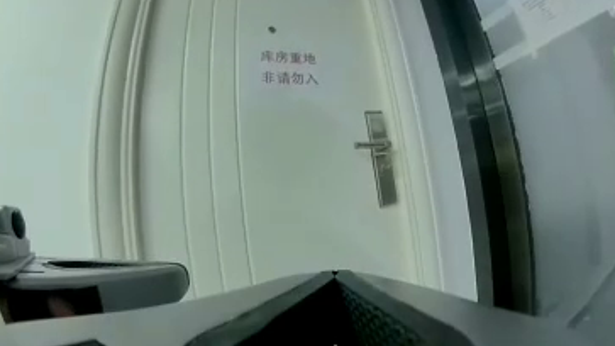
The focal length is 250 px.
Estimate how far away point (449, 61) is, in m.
0.982
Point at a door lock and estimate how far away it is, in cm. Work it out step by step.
Pixel: (375, 158)
Edges: (364, 113), (389, 206)
Size in the image = sqrt((389 - 364)^2 + (206 - 113)^2) = 96 px
True size: about 32.9 cm
Distance = focal length * true size / size in the image = 250 * 32.9 / 96 = 85.7 cm
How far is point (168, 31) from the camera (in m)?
0.682
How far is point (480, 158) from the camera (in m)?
0.898
